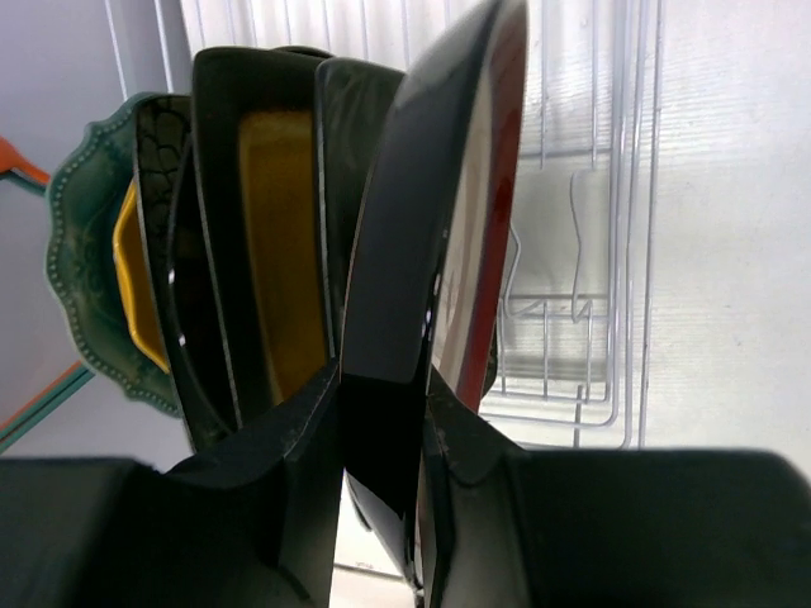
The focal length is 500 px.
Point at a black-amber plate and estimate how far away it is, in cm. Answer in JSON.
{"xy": [193, 336], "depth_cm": 19.4}
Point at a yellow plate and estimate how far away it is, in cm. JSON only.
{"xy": [128, 247], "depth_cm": 24.2}
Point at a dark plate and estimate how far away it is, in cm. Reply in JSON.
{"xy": [428, 252], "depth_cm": 10.6}
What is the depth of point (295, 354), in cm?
23.8
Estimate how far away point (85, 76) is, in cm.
37.1
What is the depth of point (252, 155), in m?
0.213
